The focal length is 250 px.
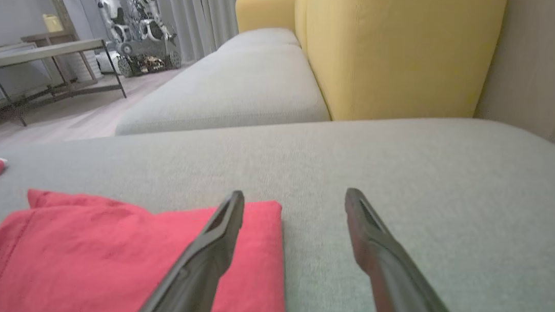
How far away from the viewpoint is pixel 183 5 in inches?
133.94

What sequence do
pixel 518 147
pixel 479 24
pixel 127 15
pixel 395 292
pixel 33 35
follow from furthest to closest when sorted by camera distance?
pixel 127 15
pixel 33 35
pixel 479 24
pixel 518 147
pixel 395 292

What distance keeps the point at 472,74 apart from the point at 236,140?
49.5 centimetres

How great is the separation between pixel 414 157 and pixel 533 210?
0.122 metres

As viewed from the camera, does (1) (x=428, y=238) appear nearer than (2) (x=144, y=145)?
Yes

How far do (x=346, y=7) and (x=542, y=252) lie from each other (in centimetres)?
49.9

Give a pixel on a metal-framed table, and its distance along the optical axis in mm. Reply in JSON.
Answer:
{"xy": [39, 53], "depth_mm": 1770}

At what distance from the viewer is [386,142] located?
1.115ft

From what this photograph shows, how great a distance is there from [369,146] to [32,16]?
144.10 inches

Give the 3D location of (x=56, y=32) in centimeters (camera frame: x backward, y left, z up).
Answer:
(-257.6, 215.0, 120.2)

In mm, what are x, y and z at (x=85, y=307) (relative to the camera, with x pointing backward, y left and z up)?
(-138, 109, -86)

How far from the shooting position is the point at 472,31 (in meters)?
0.461

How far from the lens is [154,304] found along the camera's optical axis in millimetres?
59

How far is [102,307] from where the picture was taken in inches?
5.44

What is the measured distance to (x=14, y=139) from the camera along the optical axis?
5.364 feet

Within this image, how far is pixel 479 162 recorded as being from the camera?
11.07 inches

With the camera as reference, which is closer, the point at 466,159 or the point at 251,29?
the point at 466,159

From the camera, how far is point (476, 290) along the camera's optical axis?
6.05 inches
